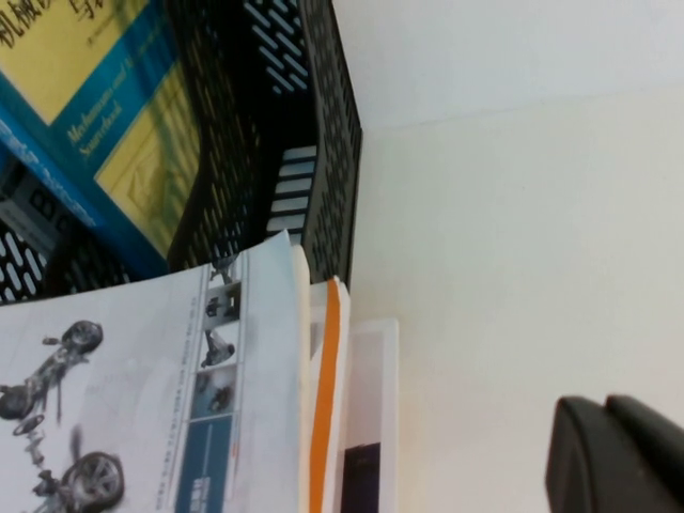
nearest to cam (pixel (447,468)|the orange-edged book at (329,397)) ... orange-edged book at (329,397)
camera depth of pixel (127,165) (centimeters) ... 44.7
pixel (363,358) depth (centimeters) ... 37.2
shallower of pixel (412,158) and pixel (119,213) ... pixel (119,213)
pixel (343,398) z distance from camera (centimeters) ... 35.8
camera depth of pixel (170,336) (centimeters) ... 33.4
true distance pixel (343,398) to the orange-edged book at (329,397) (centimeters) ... 5.1
